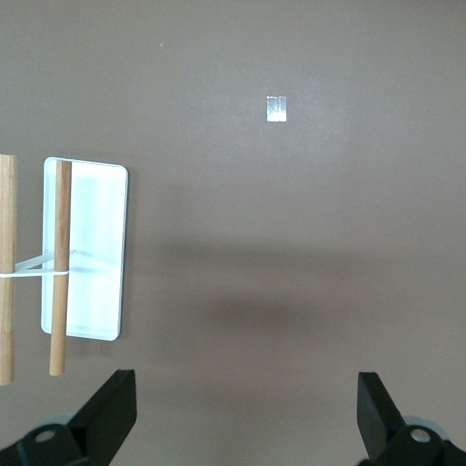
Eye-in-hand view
The arm's lateral step to align the jaws with the narrow white tray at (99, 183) is 0.22 meters to the left.
The up/down offset of the narrow white tray from the tool axis, in the tool frame, is 0.10 meters up.
In the pointing direction, the distance still to close between the jaws and the narrow white tray is 0.33 meters.
